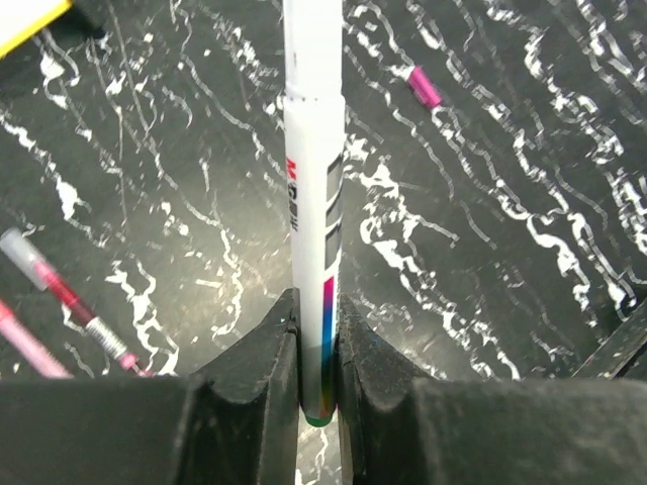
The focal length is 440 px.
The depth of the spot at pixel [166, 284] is 31.5 cm.
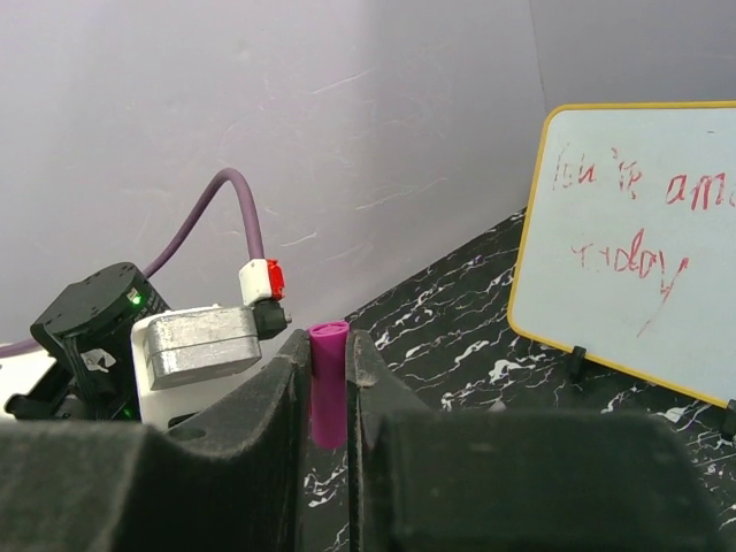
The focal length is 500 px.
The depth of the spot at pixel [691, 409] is 50.5 cm.
